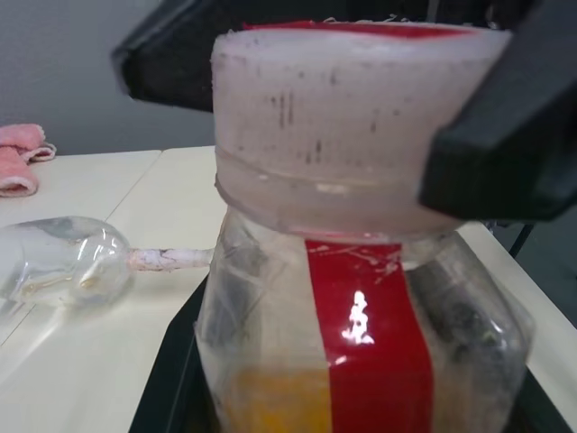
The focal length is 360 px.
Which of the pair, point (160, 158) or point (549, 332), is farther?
point (160, 158)

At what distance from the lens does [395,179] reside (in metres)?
0.065

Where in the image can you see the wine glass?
(63, 263)

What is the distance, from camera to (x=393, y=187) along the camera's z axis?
0.066 metres

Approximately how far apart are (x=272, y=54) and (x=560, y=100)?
1.70 inches

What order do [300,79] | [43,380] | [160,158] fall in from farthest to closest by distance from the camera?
1. [160,158]
2. [43,380]
3. [300,79]

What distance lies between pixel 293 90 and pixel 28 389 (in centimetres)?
25.8

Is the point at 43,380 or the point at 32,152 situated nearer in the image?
the point at 43,380

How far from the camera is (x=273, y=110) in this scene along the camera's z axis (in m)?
0.064

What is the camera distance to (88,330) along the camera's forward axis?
0.831 feet

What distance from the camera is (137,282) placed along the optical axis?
29.3 centimetres

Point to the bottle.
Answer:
(361, 271)

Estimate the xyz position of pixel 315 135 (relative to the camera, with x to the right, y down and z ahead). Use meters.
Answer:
(0.005, -0.015, 0.063)

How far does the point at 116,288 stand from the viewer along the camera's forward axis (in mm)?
274

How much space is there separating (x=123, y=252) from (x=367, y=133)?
0.244 metres

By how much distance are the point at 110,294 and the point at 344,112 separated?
27.0 centimetres

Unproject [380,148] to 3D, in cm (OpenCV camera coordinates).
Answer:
(1.6, -1.2, 6.2)

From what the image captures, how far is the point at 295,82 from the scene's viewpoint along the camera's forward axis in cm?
6.1

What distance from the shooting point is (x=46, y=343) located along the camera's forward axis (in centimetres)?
24.6
